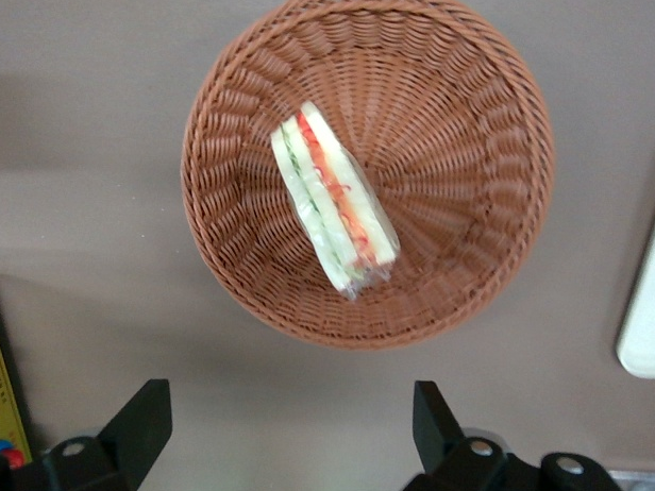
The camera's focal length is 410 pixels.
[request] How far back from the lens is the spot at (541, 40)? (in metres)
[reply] around 0.336 m
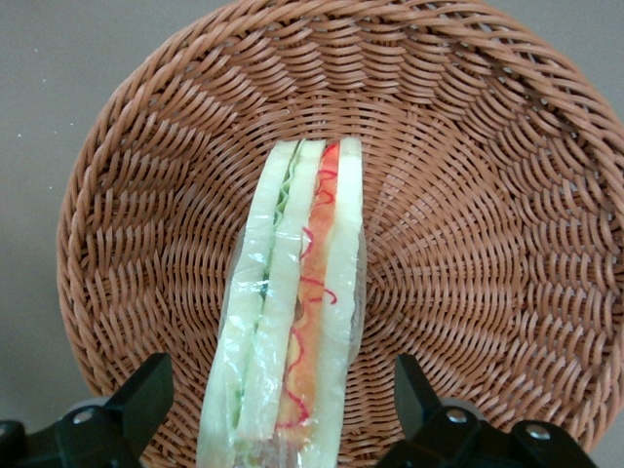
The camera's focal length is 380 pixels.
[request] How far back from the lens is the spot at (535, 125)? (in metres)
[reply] around 0.177 m
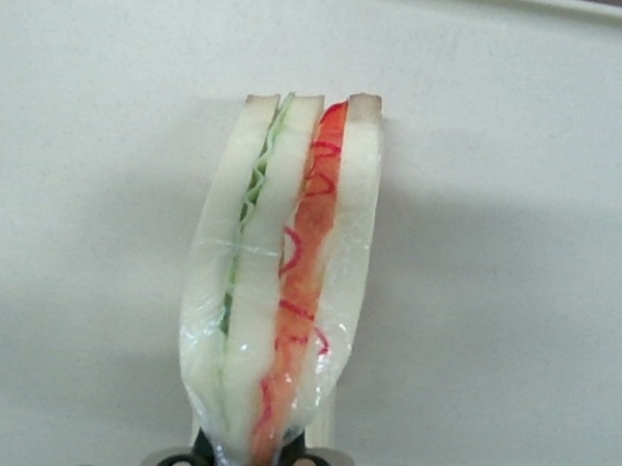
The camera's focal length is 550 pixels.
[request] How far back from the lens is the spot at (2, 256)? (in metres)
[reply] around 0.221 m
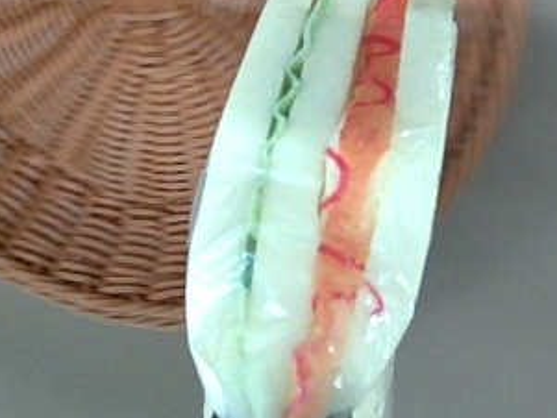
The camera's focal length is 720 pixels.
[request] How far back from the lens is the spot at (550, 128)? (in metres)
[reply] around 0.304 m
